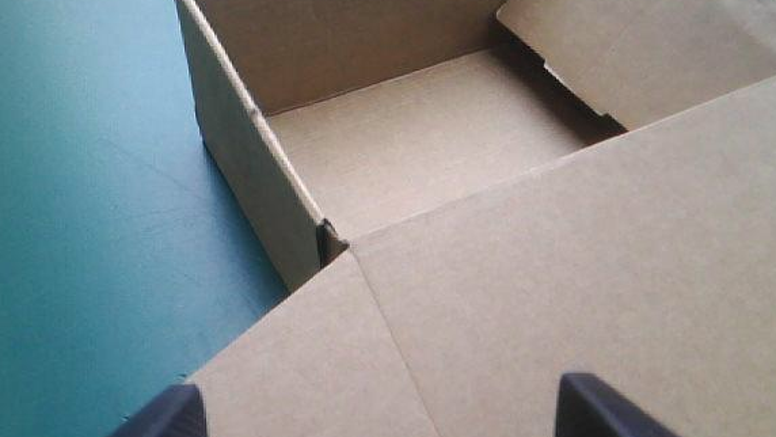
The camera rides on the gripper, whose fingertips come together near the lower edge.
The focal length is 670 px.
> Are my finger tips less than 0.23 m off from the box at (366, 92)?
no
